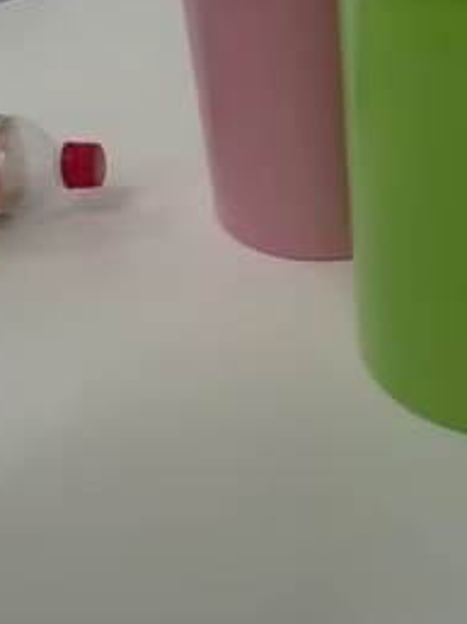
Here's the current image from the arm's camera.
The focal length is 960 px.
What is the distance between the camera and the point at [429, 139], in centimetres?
34.3cm.

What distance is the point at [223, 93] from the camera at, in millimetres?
491mm.

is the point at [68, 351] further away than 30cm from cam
Yes.

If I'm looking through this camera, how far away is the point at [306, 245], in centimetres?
53.4cm.

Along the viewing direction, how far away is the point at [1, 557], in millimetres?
410mm.

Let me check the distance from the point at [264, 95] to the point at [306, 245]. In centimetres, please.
9.6cm.

